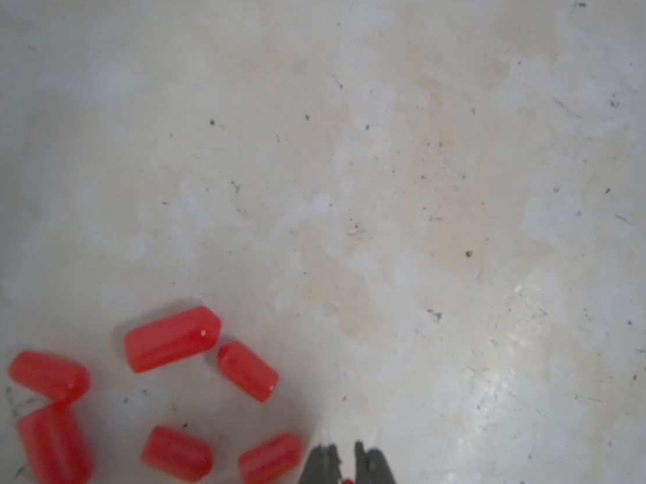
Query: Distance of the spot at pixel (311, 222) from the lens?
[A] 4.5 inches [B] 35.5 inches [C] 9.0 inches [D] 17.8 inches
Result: [A]
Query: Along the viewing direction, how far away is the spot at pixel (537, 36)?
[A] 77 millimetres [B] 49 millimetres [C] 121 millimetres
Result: [C]
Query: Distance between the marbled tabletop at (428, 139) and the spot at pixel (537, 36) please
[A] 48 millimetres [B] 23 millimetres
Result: [A]
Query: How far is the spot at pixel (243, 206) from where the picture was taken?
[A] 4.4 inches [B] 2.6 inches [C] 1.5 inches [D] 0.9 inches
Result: [A]
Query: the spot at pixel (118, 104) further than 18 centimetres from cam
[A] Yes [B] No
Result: [B]
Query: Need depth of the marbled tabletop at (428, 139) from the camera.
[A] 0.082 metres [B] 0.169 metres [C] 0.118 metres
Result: [C]
